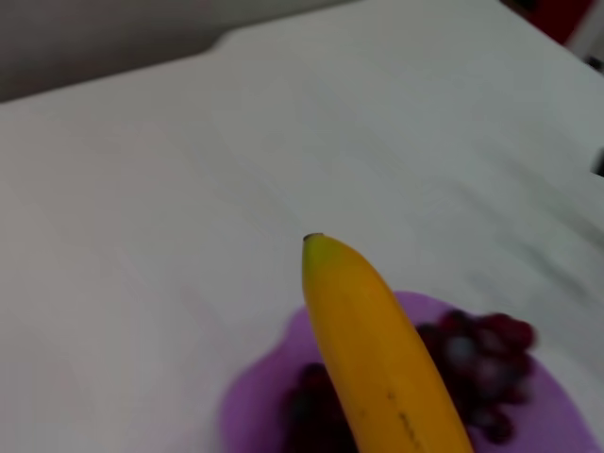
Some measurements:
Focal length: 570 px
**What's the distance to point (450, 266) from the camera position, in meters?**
It's roughly 0.448 m from the lens.

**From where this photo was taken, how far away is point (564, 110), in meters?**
Maybe 0.624 m.

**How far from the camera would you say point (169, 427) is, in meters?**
Point (169, 427) sits about 0.328 m away.

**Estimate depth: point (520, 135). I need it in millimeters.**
I'd say 579 mm.

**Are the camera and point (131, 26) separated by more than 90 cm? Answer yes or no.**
no

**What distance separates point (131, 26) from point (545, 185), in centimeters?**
It comes to 41.5 cm.

